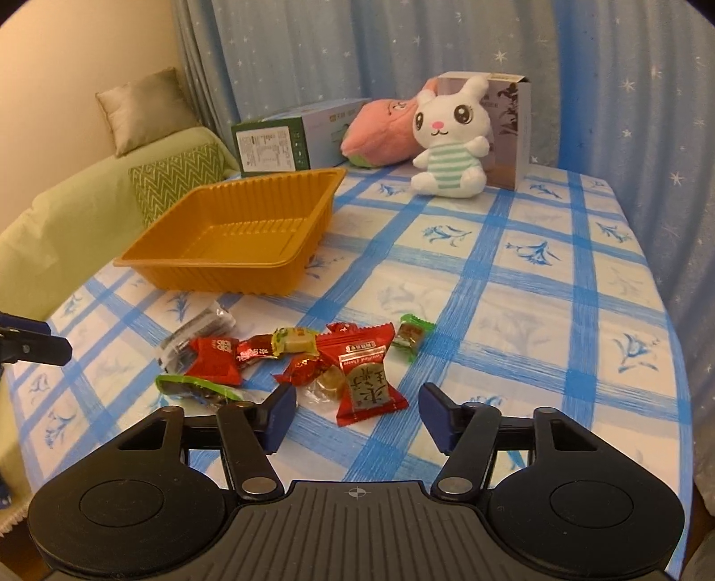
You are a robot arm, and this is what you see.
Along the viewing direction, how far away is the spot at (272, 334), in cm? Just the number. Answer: 28.8
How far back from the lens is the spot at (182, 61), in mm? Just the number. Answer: 1191
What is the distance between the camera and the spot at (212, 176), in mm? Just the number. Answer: 1232
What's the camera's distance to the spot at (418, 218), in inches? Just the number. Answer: 16.8
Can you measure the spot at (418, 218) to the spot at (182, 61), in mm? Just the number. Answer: 1694
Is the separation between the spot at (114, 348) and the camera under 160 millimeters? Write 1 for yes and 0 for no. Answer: 0
